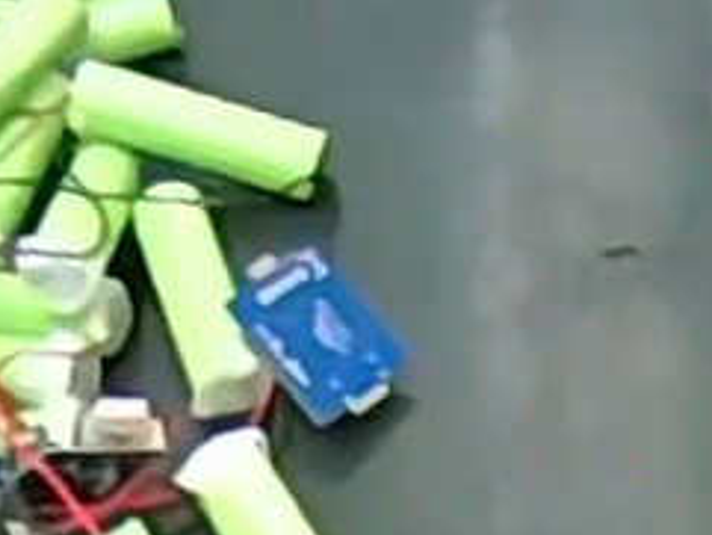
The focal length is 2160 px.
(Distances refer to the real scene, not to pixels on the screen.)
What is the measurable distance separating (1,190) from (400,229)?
0.251ft

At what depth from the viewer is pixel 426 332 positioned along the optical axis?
15.94 inches

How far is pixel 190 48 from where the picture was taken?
469mm

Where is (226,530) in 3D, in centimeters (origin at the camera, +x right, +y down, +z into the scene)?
(-2.2, 4.5, 38.1)

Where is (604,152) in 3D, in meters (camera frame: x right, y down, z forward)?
(0.050, -0.023, 0.433)

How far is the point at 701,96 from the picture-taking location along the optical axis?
43.7 cm

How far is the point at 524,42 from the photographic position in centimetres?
45.3

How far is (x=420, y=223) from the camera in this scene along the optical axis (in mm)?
422

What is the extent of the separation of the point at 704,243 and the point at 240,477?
0.334ft

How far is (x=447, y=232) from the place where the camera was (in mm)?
420

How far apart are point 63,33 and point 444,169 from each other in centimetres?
8.7

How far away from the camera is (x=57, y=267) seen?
40.1 cm

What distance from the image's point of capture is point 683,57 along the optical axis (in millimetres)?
444

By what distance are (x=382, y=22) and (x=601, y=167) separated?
68mm

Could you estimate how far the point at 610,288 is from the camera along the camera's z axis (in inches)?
16.17

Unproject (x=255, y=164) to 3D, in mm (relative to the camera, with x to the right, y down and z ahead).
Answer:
(-20, -21, 436)
